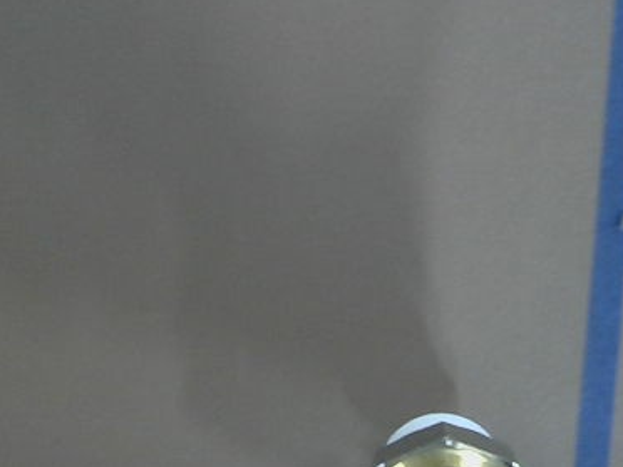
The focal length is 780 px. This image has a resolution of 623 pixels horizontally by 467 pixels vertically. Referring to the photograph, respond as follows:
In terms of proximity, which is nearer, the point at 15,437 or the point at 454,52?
the point at 454,52

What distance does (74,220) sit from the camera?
0.724 feet

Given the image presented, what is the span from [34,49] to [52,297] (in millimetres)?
67

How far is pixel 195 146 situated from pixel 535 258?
9.8 centimetres

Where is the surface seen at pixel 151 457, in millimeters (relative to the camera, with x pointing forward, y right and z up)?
(230, -45, -64)

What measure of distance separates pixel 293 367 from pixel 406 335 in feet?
0.108

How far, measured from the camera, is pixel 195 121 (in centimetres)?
21.4

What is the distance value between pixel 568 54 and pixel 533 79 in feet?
0.038

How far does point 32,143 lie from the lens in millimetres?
218

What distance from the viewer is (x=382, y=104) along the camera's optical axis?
209 mm

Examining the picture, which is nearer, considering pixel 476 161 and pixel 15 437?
pixel 476 161

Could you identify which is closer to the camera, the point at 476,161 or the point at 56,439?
the point at 476,161

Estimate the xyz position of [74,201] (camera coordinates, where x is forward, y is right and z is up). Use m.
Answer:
(0.220, -0.064, 0.009)

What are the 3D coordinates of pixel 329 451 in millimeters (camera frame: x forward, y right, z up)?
(225, 5, -62)

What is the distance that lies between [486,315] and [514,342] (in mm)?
11

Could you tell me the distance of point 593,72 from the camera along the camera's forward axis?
7.99 inches

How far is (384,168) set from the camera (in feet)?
0.694

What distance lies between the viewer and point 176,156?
21.5cm

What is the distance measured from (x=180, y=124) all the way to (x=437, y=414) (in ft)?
0.351

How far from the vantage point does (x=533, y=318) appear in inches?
8.45

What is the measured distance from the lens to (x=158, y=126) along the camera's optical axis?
0.704 feet
